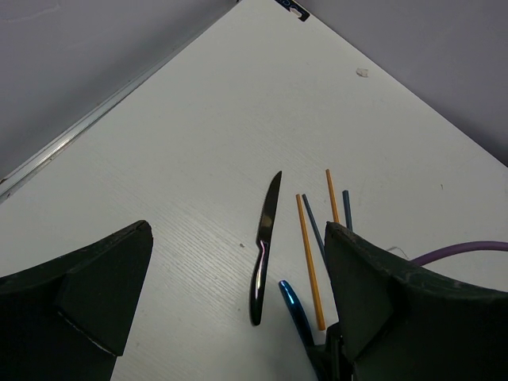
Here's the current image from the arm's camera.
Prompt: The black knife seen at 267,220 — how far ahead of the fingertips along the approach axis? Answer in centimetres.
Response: Looks like 16.4 cm.

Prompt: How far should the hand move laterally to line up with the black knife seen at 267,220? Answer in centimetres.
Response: Looks like 3.1 cm to the right.

